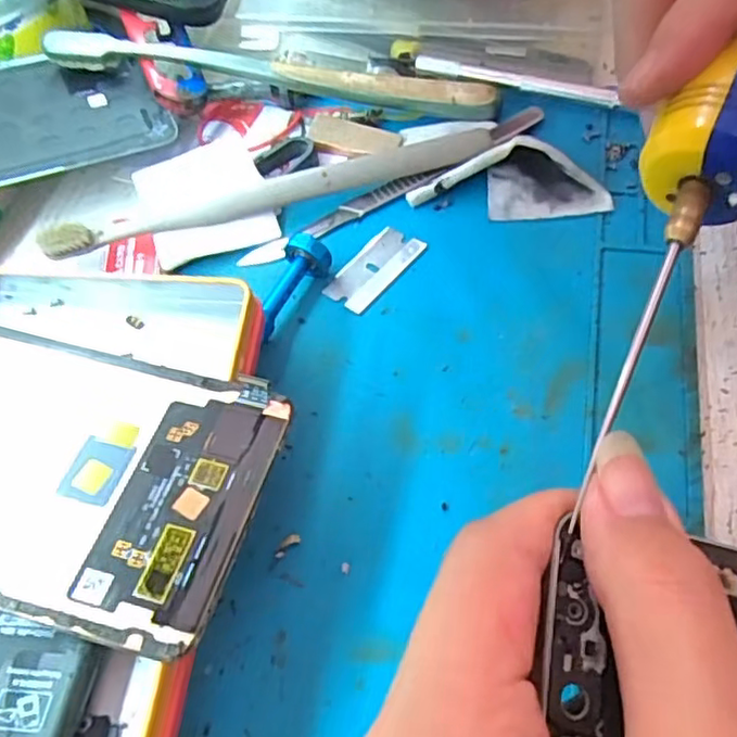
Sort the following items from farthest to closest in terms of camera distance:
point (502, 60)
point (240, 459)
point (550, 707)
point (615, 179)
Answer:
point (502, 60) → point (615, 179) → point (240, 459) → point (550, 707)

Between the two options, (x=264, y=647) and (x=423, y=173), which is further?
(x=423, y=173)

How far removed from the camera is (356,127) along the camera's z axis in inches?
11.35

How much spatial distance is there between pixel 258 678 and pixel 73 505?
6.5 centimetres

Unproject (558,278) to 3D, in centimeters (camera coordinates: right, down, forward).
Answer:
(6.9, -3.2, 23.9)

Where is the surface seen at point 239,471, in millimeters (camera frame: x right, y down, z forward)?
(-32, 27, 182)

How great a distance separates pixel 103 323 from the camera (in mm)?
234

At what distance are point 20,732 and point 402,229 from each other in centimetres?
18.9

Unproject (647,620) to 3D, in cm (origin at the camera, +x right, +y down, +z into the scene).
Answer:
(4.8, 4.3, 11.3)

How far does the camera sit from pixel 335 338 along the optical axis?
0.781 feet

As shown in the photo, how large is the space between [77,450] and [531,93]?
0.224 m

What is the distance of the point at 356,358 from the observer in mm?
233

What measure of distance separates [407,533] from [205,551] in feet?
0.187

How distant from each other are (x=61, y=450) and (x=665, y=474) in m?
0.167

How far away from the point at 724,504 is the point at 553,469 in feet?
0.161

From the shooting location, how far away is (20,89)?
0.935 ft

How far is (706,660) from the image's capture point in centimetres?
10.6

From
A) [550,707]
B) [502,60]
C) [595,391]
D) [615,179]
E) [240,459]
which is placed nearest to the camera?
[550,707]

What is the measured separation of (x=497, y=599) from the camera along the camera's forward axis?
120 mm

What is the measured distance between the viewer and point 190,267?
0.858 feet

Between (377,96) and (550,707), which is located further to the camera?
(377,96)

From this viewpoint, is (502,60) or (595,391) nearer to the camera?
(595,391)

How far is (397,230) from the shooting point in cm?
26.0
